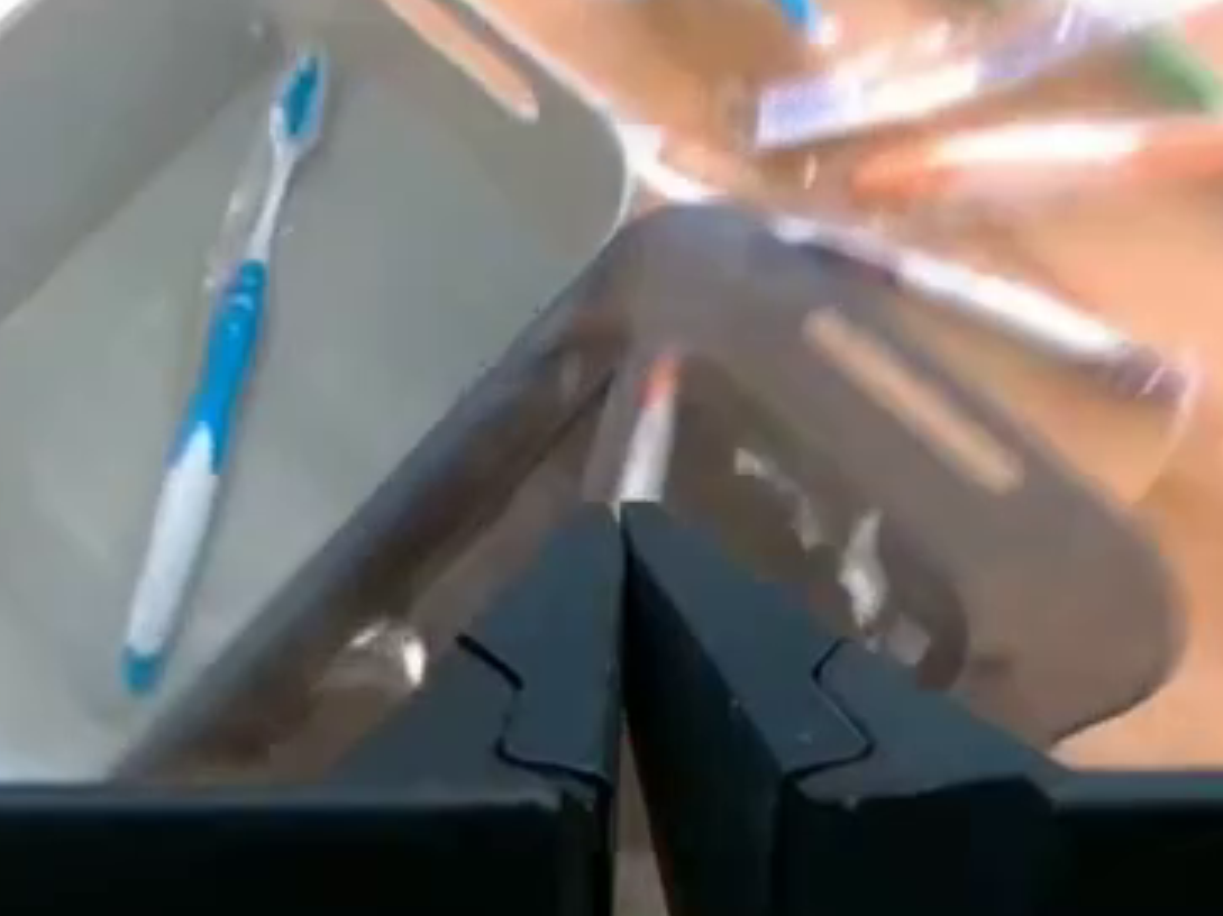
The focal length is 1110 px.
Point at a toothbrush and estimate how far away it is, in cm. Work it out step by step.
Location: (294, 116)
Endpoints: (132, 690), (312, 55)
Span in pixels = √((312 − 132)² + (690 − 55)²) = 660 px
Real span ≈ 18.0 cm
Depth = focal length × real span / span in pixels = 1110 × 18.0 / 660 = 30.3 cm
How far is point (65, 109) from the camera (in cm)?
28.1
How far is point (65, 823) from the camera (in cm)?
3.5
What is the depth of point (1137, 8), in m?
0.32
